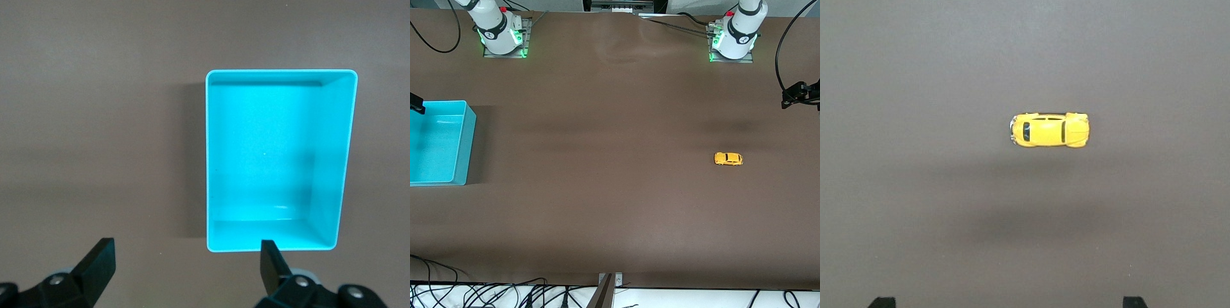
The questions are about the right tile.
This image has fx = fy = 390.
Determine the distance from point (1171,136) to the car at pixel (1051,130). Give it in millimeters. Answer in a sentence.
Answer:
The estimated distance from the car at pixel (1051,130) to point (1171,136) is 179 mm.
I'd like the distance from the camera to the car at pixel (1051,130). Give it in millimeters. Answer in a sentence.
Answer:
From where the picture was taken, the car at pixel (1051,130) is about 516 mm away.
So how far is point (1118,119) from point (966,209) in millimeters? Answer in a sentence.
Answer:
Point (966,209) lies at a distance from point (1118,119) of about 259 mm.
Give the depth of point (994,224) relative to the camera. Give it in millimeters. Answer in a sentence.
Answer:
From the lens, point (994,224) is about 579 mm away.
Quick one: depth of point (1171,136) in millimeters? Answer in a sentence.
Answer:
Point (1171,136) sits 549 mm from the camera.
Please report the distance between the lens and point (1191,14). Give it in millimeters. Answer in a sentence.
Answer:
The distance between the lens and point (1191,14) is 513 mm.
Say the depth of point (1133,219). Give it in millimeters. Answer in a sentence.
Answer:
Point (1133,219) appears at a camera distance of 575 mm.
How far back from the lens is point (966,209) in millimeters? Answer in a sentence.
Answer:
In camera coordinates, point (966,209) has a depth of 574 mm.
